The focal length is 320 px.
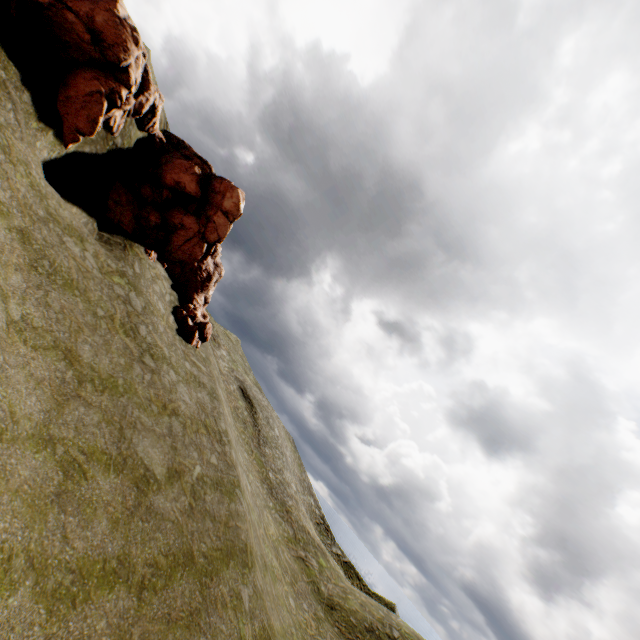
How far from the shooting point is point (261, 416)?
4462 centimetres

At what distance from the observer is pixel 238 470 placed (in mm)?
19422

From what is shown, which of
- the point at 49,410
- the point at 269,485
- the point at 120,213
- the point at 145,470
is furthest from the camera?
the point at 269,485

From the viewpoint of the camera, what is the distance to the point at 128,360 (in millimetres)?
14492

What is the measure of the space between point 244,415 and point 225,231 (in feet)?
79.5

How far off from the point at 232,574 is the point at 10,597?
9.33m

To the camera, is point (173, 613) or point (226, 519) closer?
point (173, 613)

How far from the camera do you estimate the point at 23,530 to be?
7434mm

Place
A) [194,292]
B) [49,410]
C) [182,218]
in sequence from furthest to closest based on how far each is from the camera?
[194,292]
[182,218]
[49,410]

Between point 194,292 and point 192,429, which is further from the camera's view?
point 194,292

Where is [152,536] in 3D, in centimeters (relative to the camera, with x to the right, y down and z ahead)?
(-586, 757, 1120)

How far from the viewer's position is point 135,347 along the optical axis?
15.4 m

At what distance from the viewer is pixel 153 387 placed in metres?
15.4

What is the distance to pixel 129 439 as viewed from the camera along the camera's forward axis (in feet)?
40.6

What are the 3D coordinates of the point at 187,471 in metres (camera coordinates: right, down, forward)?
(-6.09, 6.97, 14.72)

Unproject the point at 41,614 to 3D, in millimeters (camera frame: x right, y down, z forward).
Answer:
(-6191, 6546, 7113)

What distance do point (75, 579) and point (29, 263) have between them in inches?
385

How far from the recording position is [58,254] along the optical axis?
1272 centimetres

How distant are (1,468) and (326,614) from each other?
27.4m

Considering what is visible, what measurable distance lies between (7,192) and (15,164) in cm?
181

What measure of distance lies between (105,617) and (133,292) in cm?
1354

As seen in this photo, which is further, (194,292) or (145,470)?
(194,292)

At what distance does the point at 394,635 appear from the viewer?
2681 cm
